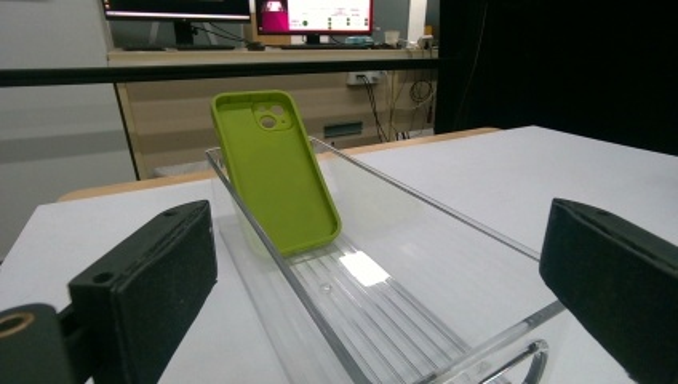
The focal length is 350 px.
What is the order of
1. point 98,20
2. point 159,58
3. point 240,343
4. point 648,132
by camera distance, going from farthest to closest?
point 159,58, point 98,20, point 648,132, point 240,343

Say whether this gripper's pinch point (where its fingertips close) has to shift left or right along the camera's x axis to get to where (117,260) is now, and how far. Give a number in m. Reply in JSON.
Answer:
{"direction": "left", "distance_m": 0.050}

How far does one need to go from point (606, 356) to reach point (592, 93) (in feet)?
4.01

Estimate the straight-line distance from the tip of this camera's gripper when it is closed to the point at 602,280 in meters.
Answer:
0.06

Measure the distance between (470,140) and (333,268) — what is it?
0.44 metres

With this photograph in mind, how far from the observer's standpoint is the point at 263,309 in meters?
0.21

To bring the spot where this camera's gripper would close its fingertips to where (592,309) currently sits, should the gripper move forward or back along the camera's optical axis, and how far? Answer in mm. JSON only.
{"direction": "back", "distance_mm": 39}

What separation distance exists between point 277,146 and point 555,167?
391mm

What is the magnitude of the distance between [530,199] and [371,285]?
23.9 cm

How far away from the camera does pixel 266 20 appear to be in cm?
172.4

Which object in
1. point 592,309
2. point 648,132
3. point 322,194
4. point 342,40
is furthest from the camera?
point 342,40

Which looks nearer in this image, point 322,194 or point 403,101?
point 322,194

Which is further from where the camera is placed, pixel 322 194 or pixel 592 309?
pixel 322 194

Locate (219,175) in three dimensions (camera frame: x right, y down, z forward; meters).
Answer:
(-0.081, -0.011, 0.234)

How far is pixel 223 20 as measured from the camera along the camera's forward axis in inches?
64.78

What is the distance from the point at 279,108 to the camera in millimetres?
327

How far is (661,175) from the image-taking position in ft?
1.46

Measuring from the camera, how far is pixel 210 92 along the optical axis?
1362 mm

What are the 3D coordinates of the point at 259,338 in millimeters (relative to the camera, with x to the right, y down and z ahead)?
(-47, 86, 203)

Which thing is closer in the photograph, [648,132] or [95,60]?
[648,132]

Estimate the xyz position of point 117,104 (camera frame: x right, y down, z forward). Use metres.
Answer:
(-0.777, -0.304, 1.203)

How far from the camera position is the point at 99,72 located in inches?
35.86

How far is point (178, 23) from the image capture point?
5.358 ft

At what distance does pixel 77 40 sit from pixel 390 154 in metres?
1.14

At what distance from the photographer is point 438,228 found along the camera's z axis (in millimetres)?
195

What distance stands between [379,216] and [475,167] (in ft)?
0.92

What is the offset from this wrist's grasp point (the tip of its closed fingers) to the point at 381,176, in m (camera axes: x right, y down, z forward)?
(0.018, -0.018, 0.120)
